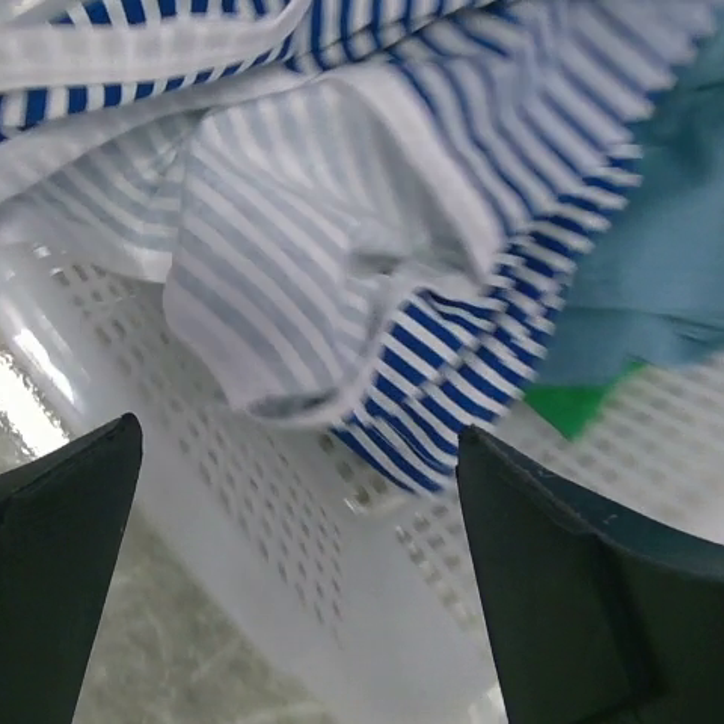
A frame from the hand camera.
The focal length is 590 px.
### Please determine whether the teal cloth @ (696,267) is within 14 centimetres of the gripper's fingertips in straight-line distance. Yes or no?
No

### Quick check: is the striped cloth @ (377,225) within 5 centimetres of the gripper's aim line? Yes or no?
Yes

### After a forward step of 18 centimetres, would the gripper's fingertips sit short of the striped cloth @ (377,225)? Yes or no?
No

